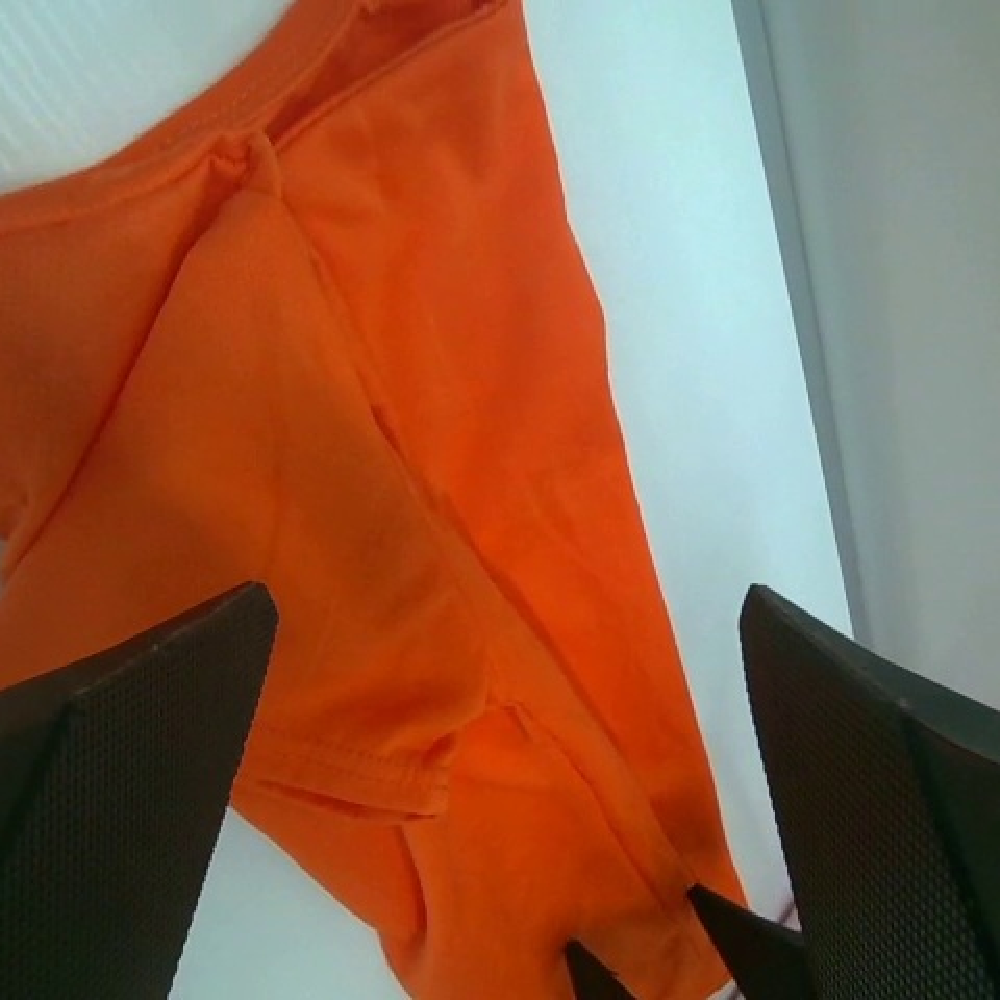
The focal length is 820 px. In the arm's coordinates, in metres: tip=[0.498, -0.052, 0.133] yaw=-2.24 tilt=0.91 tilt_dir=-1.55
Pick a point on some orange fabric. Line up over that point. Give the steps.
Orange fabric: pixel (286, 348)
Where the gripper would land: (276, 489)
Gap right in the picture ≈ 0.006 m
Gap up in the picture ≈ 0.034 m
Picture right, in the arm's axes = (cos(yaw), sin(yaw)) = (cos(-2.24), sin(-2.24)) = (-0.620, -0.784)
Picture up, in the arm's axes = (-sin(yaw), cos(yaw)) = (0.784, -0.620)
Move = gap right × picture right + gap up × picture up = 0.006 × (-0.620, -0.784) + 0.034 × (0.784, -0.620) = (0.023, -0.026) m
Goal = tip + move = (0.498, -0.052) + (0.023, -0.026) = (0.521, -0.078) m
Length of the move = √(0.023² + (-0.026)²) = 0.035 m
Already lined up (within 0.02 m)? 0.035 ≥ 0.02, so no
